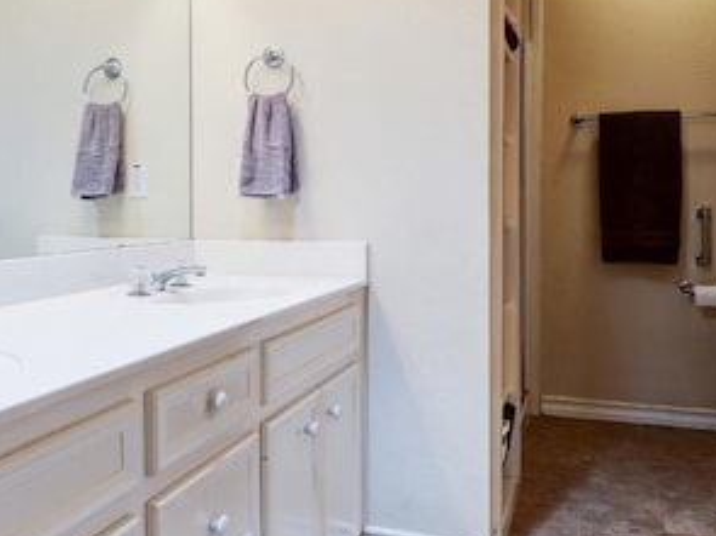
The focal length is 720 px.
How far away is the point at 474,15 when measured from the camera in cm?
185

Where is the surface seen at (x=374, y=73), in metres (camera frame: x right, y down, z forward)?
(0.04, -0.54, 1.95)

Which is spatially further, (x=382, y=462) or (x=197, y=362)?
(x=382, y=462)

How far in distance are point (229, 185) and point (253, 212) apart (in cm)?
11

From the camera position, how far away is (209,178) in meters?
2.13

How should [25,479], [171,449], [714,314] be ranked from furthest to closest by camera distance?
[714,314], [171,449], [25,479]

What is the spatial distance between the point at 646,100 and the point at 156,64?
7.29 ft

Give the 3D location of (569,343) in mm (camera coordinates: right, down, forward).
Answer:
(982, 341, 3433)

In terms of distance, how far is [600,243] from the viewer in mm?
3308

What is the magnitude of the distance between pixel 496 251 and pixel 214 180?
85cm

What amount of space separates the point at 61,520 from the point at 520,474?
2.10 metres

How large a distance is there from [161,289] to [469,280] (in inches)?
31.3

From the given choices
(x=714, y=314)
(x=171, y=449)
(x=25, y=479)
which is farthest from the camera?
(x=714, y=314)

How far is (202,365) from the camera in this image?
1209 millimetres

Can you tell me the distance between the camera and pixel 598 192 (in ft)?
10.8

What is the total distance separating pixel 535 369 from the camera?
11.2 ft

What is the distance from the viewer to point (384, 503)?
207 cm

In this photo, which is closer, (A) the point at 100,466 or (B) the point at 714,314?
(A) the point at 100,466

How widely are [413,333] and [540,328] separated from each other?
1.60 metres

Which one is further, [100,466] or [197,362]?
[197,362]

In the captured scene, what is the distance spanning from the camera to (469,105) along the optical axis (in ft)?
6.16

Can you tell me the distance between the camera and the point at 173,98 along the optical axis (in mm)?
2070

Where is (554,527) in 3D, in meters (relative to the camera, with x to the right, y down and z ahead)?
(0.60, 0.79, 2.31)
